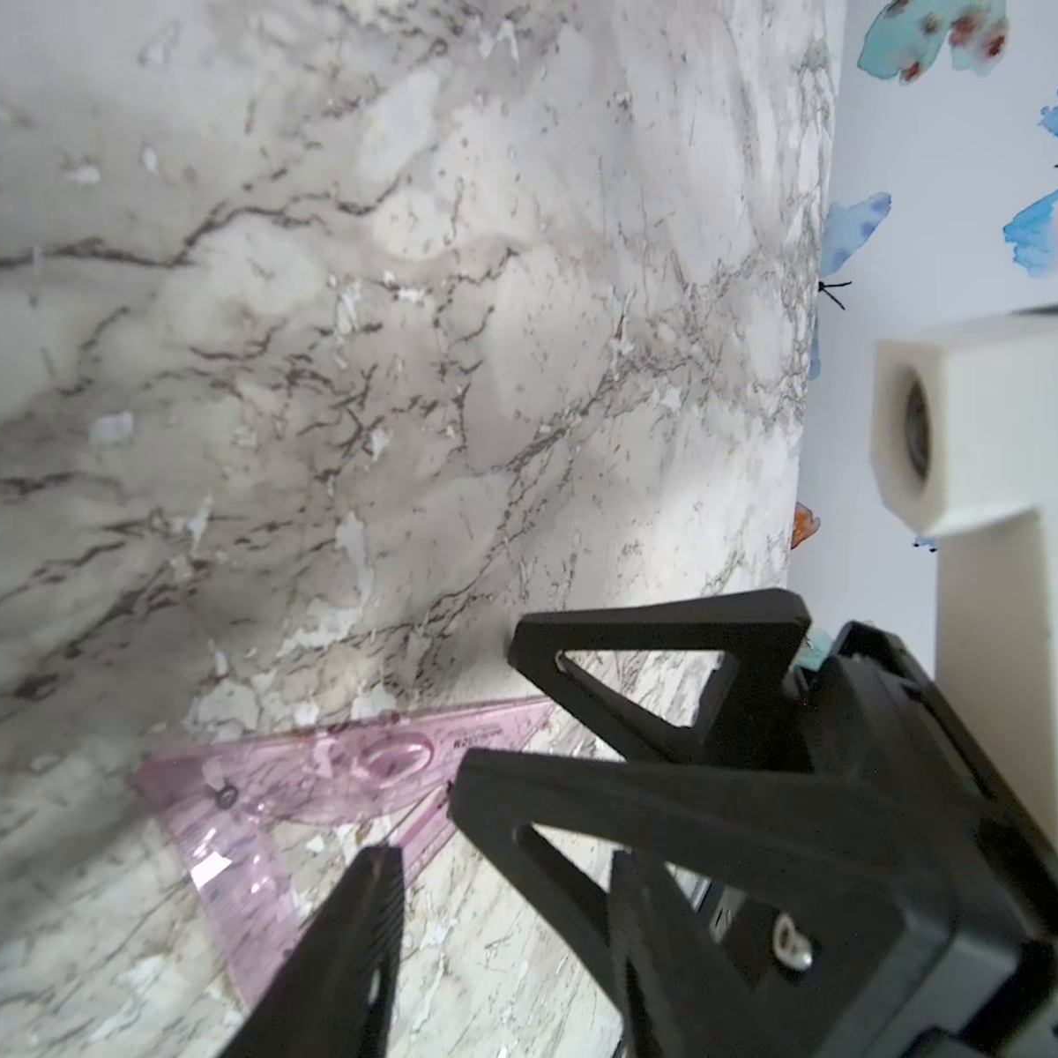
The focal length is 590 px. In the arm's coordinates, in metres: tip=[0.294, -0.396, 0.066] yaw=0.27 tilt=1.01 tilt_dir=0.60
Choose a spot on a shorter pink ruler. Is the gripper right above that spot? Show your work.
Shorter pink ruler: pixel (347, 773)
Spot straight below the gripper: (305, 774)
Offset right in the picture ~ 0.010 m
Offset up in the picture ~ -0.005 m
Picture right, in the arm's axes = (cos(yaw), sin(yaw)) = (cos(0.27), sin(0.27)) = (0.964, 0.267)
Picture up, in the arm's axes = (-sin(yaw), cos(yaw)) = (-0.267, 0.964)
Move = offset right * picture right + offset up * picture up = 0.010 * (0.964, 0.267) + (-0.005) * (-0.267, 0.964) = (0.011, -0.002) m
Goal = tip + move = (0.294, -0.396) + (0.011, -0.002) = (0.305, -0.398) m
Distance to move = sqrt(0.011**2 + (-0.002)**2) = 0.011 m
Lined up (within 0.02 m)? 0.011 < 0.02, so yes
